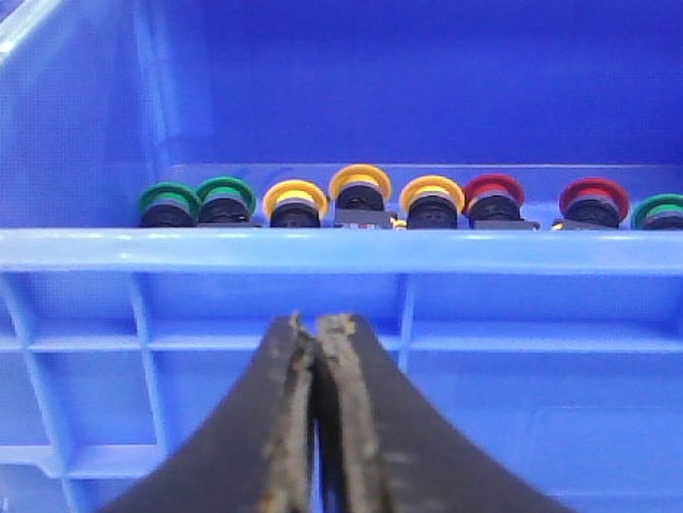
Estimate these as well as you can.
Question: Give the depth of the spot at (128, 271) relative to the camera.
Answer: Roughly 164 millimeters.

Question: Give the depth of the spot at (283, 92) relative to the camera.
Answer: Roughly 454 millimeters.

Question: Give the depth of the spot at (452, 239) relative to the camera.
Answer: Roughly 170 millimeters.

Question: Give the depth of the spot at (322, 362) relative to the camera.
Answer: Roughly 103 millimeters.

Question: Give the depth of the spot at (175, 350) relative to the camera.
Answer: Roughly 180 millimeters.

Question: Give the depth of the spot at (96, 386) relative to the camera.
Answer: Roughly 192 millimeters.

